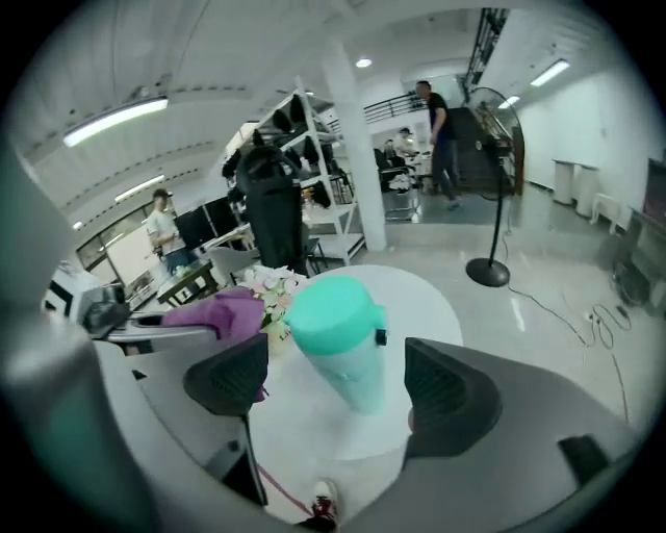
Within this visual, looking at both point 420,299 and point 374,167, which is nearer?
point 420,299

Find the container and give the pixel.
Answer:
(338,334)

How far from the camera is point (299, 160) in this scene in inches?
55.16

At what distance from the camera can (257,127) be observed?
4.566ft

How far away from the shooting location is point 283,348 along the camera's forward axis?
31.2cm

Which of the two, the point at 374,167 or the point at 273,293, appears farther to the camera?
the point at 374,167

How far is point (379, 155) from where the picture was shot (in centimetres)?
184.9

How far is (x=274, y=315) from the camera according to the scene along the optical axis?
27.4 cm

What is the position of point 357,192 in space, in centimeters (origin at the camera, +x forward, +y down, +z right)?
(176.0, -81.2, 27.0)

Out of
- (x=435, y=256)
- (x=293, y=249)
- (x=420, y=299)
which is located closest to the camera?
(x=420, y=299)

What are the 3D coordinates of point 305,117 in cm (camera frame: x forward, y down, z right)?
(111.7, -129.4, -26.0)

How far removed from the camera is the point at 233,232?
2022 mm

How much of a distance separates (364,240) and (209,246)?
2.070 meters

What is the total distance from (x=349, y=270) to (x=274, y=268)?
0.843 feet

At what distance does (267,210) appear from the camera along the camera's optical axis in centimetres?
45.8

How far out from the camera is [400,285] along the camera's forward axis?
0.407 metres

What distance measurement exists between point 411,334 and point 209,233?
2486mm

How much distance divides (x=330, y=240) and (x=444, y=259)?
1.428 meters
